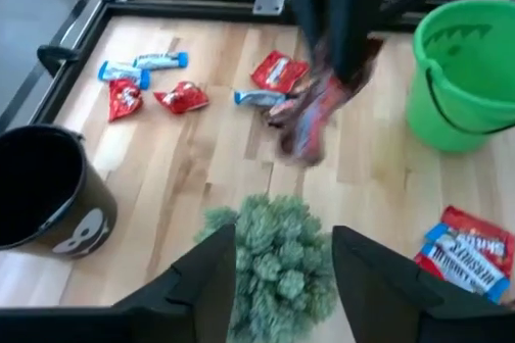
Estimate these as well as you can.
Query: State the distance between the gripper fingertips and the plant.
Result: 17.5 cm.
